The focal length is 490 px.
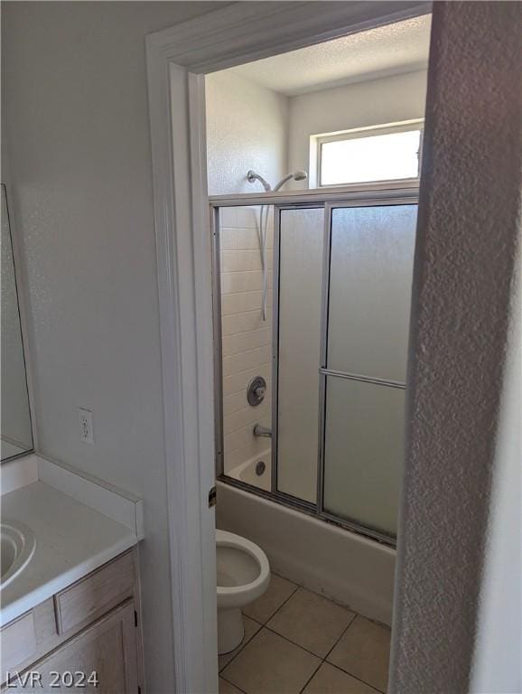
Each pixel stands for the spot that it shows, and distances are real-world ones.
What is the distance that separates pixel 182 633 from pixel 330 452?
1112mm

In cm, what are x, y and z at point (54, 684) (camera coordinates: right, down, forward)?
(-55, 89, 129)

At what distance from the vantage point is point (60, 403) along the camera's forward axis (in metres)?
1.64

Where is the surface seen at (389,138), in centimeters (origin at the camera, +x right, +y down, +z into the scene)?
(75, -121, 285)

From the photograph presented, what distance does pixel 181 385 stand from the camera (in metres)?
1.29

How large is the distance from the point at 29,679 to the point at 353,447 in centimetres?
152

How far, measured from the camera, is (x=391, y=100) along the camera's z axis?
268 centimetres

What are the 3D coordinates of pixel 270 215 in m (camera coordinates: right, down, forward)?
(0.06, -0.78, 2.88)

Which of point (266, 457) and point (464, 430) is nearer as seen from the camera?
point (464, 430)

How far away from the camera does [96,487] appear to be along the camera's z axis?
154 centimetres

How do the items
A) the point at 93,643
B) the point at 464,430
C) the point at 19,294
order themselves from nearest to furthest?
the point at 464,430, the point at 93,643, the point at 19,294

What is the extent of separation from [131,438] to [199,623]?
0.61 meters

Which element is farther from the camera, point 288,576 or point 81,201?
point 288,576

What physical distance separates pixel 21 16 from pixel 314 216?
4.83 ft

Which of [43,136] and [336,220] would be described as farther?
[336,220]

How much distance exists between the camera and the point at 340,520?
2.29 m

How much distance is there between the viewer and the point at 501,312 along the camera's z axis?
1.64ft

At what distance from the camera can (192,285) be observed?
4.14 ft

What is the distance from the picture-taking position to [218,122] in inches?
99.9

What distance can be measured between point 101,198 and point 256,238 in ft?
5.16

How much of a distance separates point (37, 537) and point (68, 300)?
71 centimetres

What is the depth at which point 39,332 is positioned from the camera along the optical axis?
64.6 inches

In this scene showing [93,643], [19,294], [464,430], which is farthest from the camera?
[19,294]
